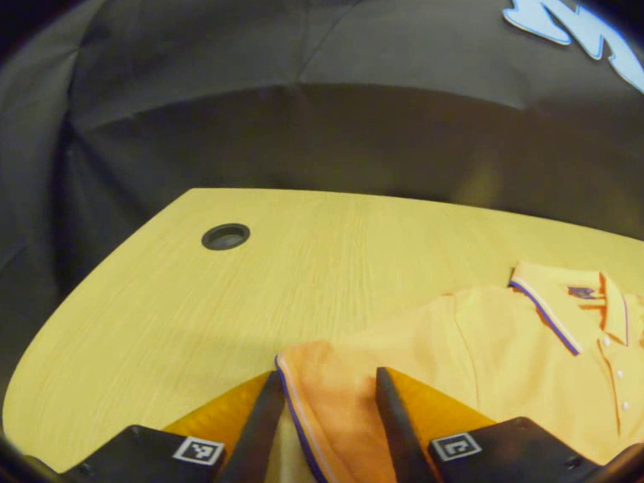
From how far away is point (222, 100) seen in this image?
0.35 meters

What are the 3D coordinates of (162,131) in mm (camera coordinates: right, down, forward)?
(-289, -230, 390)

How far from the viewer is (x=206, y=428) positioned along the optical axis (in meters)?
0.07

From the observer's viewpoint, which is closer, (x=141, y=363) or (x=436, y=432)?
(x=436, y=432)

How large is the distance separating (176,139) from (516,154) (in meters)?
0.56

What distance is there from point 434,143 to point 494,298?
25.2cm

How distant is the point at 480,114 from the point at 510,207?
178 mm

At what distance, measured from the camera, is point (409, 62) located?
0.27 meters

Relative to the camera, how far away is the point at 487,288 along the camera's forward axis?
21.2 cm

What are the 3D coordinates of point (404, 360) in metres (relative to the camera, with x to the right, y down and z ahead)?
(0.055, 0.090, 0.159)

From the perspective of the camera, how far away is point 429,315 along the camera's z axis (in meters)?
0.19

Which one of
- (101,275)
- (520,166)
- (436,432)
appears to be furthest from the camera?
(520,166)

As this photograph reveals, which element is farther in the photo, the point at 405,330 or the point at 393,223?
the point at 393,223

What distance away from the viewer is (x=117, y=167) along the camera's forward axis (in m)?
0.45

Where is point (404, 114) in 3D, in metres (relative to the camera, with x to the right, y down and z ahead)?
(0.111, -0.198, 0.319)

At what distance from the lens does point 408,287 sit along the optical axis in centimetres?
22.0

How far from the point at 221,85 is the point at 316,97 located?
0.506 feet

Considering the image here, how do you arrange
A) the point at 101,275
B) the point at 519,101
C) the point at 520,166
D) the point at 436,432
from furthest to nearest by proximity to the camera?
the point at 520,166
the point at 519,101
the point at 101,275
the point at 436,432

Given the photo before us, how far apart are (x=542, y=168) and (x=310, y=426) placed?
1.555 ft

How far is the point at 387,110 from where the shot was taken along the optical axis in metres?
0.32

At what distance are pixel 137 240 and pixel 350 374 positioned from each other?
0.975 feet

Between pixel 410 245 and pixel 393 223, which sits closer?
pixel 410 245

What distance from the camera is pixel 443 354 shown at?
0.16 m
